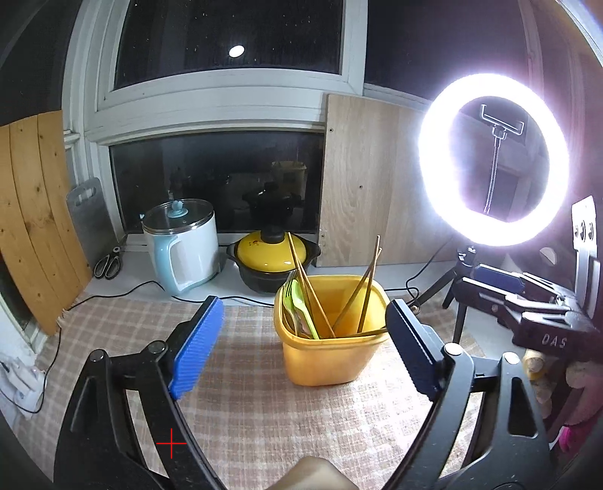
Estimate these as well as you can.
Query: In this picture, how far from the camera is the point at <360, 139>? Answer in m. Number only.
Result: 0.467
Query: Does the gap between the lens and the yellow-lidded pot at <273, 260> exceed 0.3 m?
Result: Yes.
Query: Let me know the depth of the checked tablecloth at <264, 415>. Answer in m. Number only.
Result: 0.251
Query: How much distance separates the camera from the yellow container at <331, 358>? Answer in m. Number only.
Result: 0.244
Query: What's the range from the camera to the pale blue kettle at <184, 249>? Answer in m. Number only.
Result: 0.411
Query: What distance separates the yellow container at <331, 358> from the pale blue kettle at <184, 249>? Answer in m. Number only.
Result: 0.333
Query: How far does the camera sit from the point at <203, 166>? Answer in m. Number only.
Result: 0.542
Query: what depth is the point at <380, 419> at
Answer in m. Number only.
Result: 0.247
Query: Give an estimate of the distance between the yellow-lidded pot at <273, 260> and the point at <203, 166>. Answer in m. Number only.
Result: 0.320
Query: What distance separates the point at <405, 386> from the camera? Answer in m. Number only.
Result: 0.294
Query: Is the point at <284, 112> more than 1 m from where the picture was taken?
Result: No.
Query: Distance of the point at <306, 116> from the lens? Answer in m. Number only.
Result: 0.459
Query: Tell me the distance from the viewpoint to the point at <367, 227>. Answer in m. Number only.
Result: 0.552
